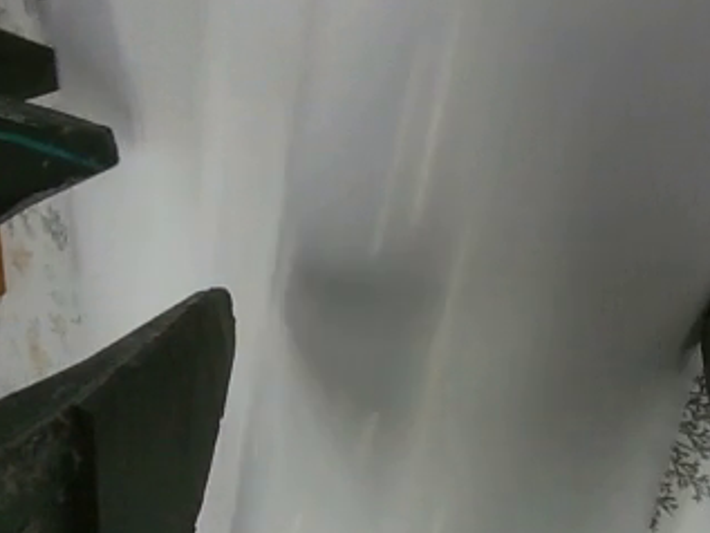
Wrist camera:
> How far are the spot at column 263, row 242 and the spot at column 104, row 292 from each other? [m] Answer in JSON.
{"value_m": 0.121}
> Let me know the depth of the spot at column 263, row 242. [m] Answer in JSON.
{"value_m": 0.244}
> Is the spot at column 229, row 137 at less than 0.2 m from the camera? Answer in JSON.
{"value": false}
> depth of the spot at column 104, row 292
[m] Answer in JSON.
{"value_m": 0.343}
